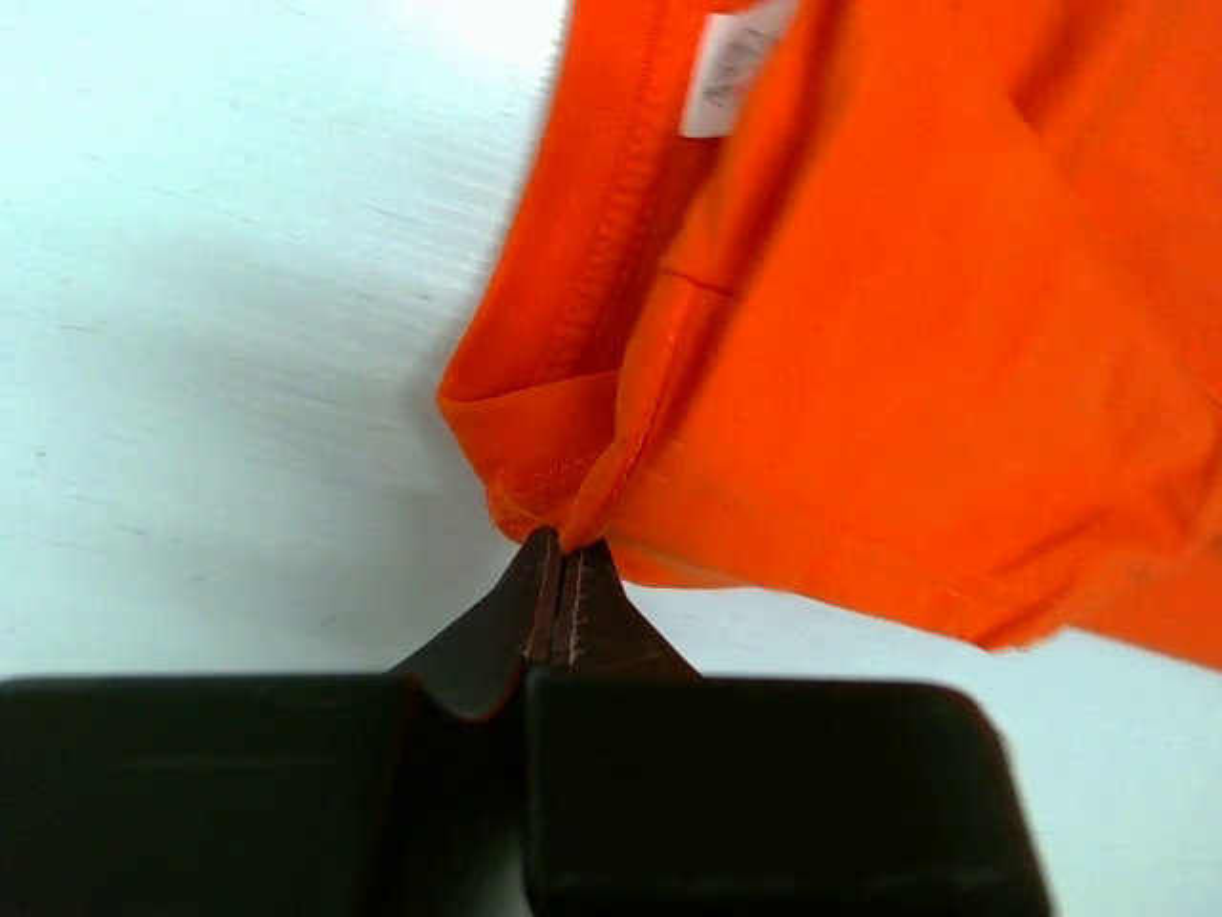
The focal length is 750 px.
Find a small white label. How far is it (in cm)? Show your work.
Position in the image: (732, 75)
Opposite edges: (700, 48), (754, 76)
Size in pixels = √((754 − 700)² + (76 − 48)²) = 61 px
Actual size ≈ 1.3 cm
Distance from the camera = focal length × actual size / size in pixels = 750 × 1.3 / 61 = 16.0 cm
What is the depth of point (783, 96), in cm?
15.7
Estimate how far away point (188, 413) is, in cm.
17.3
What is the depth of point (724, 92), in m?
0.159
